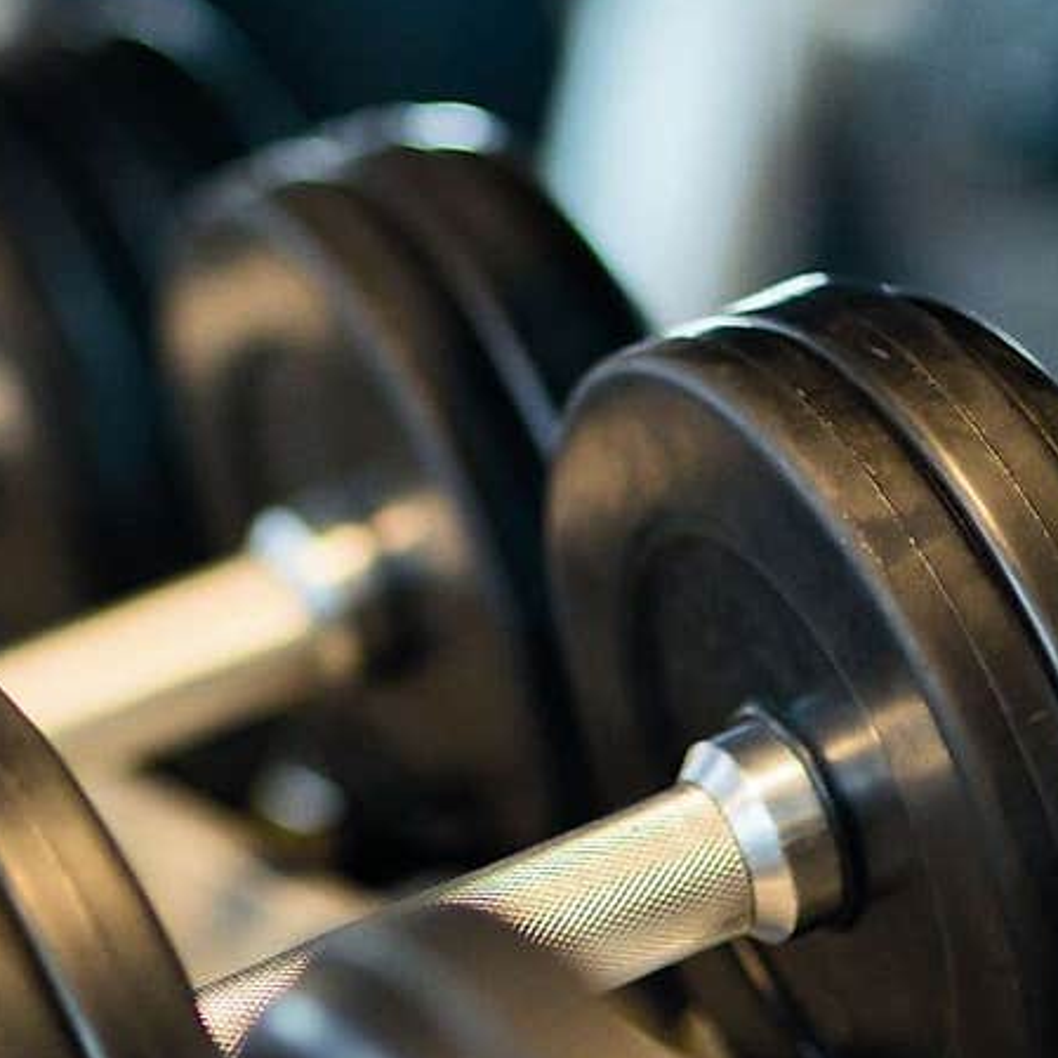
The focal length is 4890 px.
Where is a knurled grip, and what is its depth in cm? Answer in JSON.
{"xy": [571, 901], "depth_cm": 92.8}
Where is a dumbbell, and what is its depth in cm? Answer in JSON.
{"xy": [74, 1056], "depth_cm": 88.4}
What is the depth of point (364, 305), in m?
1.083
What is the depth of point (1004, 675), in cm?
89.4
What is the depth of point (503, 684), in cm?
108.7
